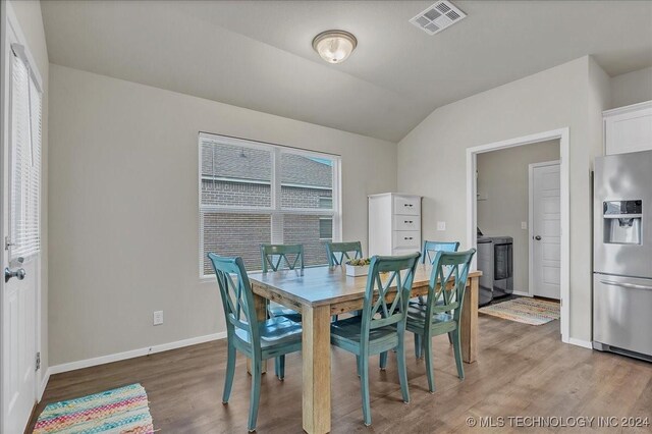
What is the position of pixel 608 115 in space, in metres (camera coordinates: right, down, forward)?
(2.77, -0.99, 3.31)

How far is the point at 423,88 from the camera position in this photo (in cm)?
388

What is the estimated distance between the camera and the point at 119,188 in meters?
2.89

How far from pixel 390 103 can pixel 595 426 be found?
3499 millimetres

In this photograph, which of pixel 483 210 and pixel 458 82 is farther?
pixel 483 210

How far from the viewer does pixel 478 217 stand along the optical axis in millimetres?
5988

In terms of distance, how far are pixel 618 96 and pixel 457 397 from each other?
3560 millimetres

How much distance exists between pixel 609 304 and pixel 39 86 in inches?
184

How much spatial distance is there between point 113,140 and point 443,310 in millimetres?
2976

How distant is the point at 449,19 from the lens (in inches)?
102

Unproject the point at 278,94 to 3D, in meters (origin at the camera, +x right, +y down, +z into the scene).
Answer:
(-0.49, -1.28, 3.52)

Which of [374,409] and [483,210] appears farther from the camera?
[483,210]

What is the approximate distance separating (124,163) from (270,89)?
1532 millimetres

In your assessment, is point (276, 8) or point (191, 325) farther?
point (191, 325)

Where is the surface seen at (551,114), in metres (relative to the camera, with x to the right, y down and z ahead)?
(2.27, -1.03, 3.40)

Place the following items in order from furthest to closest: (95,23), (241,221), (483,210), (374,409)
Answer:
(483,210)
(241,221)
(95,23)
(374,409)

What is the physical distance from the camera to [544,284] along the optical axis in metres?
5.11

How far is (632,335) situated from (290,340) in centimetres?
288

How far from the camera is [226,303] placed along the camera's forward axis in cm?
210

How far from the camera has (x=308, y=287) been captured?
213cm

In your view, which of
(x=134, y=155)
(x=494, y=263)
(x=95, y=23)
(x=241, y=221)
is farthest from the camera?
(x=494, y=263)

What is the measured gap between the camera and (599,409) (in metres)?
2.07

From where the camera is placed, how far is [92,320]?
9.00 ft
